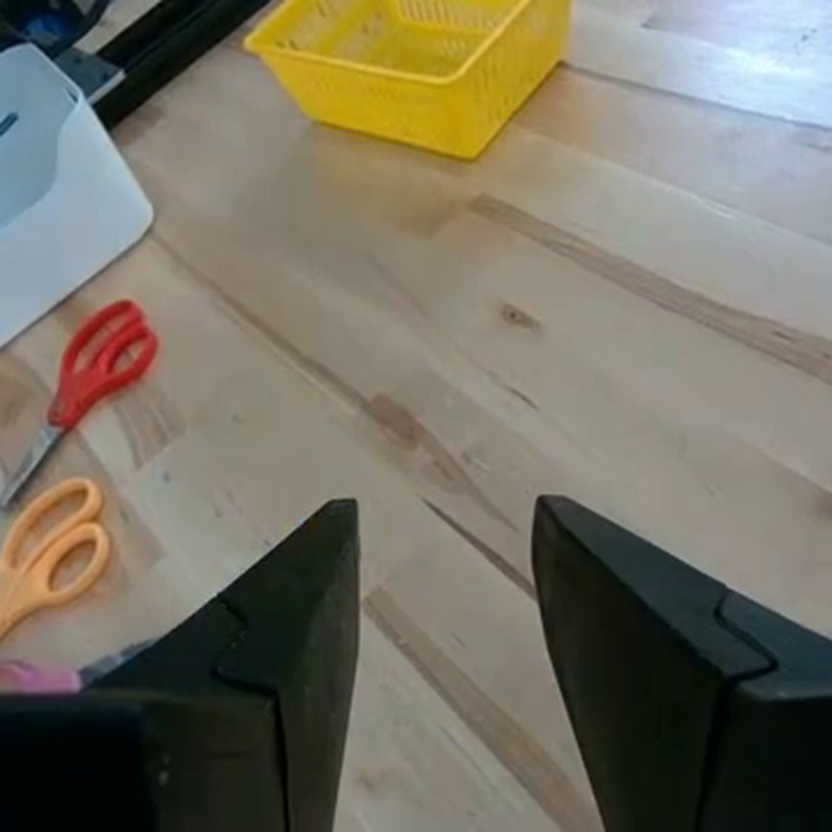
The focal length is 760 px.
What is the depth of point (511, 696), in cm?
23.5
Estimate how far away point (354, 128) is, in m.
0.425
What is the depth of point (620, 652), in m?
0.082
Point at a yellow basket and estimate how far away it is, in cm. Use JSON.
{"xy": [359, 65], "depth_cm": 36.7}
